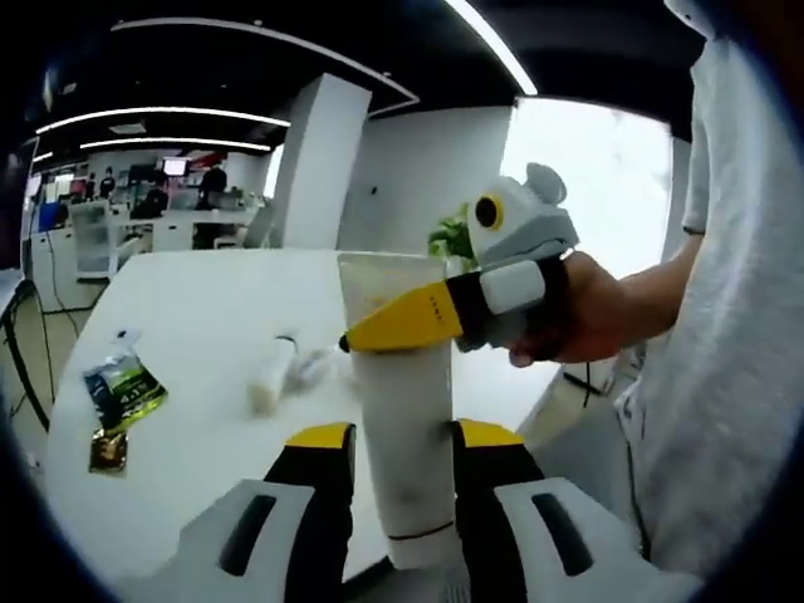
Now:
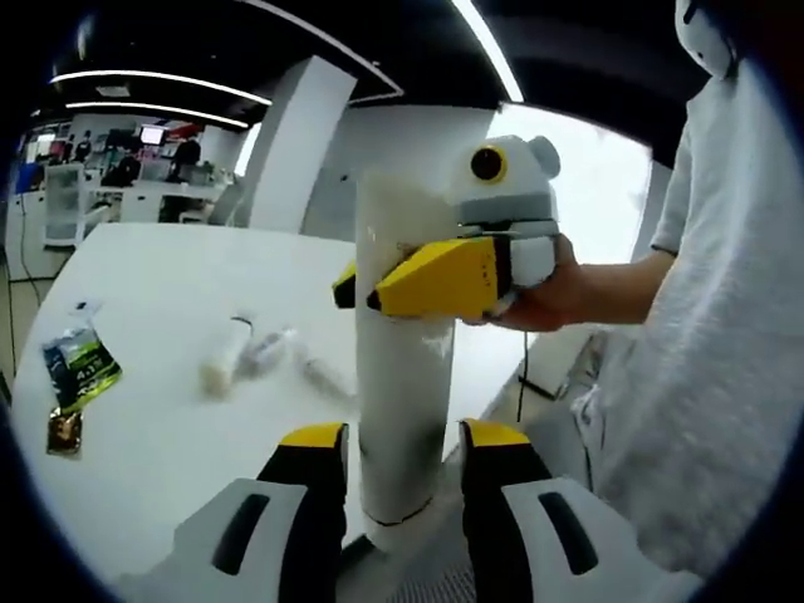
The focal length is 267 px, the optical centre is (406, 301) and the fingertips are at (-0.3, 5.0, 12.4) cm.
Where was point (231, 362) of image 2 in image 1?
[278, 381]
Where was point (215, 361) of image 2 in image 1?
[263, 380]
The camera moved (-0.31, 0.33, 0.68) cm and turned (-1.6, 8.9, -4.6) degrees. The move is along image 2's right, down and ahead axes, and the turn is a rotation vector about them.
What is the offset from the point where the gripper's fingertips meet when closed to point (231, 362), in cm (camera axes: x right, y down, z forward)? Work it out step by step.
Same point in image 1: (278, 381)
Lens distortion: too large to triangulate
Depth by eye ≈ 26.5 cm
Right of the camera ≈ -21.0 cm
Down from the camera ≈ 7.3 cm
Offset = (right, down, depth) - fingertips = (-21.0, 7.3, 26.5) - (-0.3, 5.0, 12.4) = (-20.7, 2.3, 14.1) cm
Would closing now pinch that exact spot? no
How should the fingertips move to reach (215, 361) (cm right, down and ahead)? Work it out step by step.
Same point in image 1: (263, 380)
Lens distortion: too large to triangulate
Depth by eye ≈ 23.9 cm
Right of the camera ≈ -21.6 cm
Down from the camera ≈ 6.7 cm
Offset = (right, down, depth) - fingertips = (-21.6, 6.7, 23.9) - (-0.3, 5.0, 12.4) = (-21.3, 1.7, 11.5) cm
Would closing now pinch that exact spot? no
